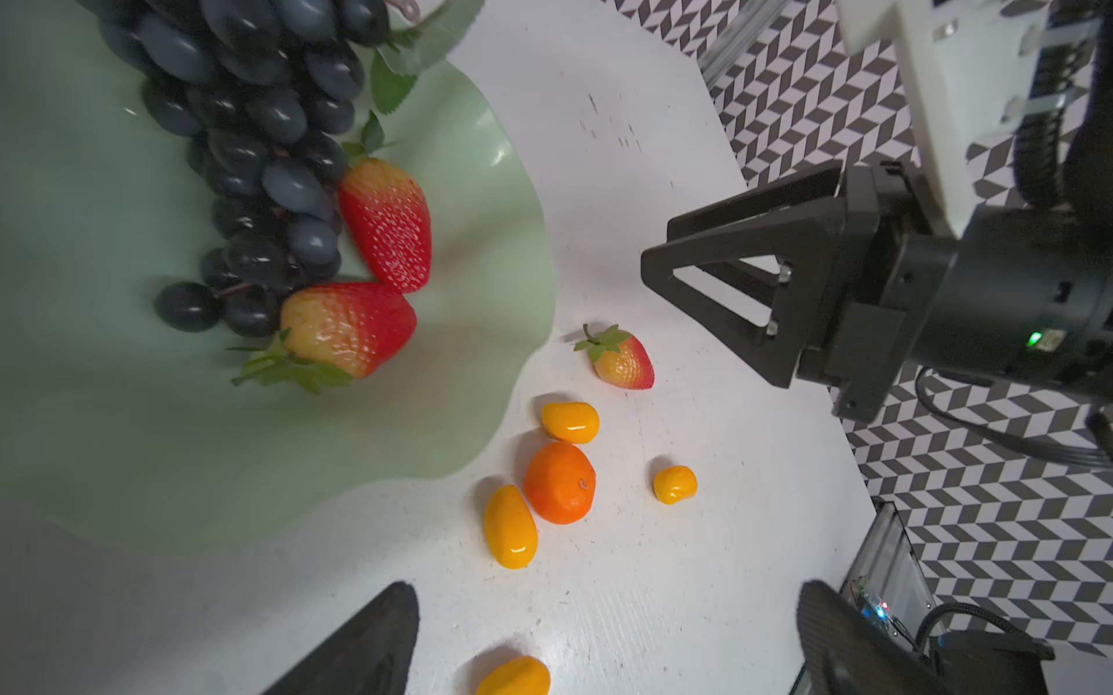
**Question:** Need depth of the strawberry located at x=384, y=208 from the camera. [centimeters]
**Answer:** Depth: 17.7 cm.

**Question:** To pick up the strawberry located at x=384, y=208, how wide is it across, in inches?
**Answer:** I'd say 1.4 in.

